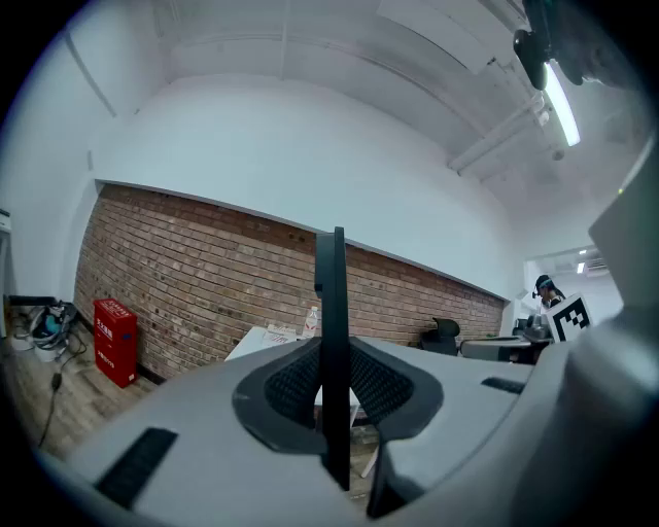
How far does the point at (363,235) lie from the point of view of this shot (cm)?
It's about 100.7 cm away.
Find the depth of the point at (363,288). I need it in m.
I'd say 1.108 m.
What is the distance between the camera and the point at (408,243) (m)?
Looks like 1.089 m.
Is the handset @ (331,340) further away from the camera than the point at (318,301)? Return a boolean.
false
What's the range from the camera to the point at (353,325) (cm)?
104.9 cm or so.
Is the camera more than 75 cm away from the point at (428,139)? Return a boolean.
true
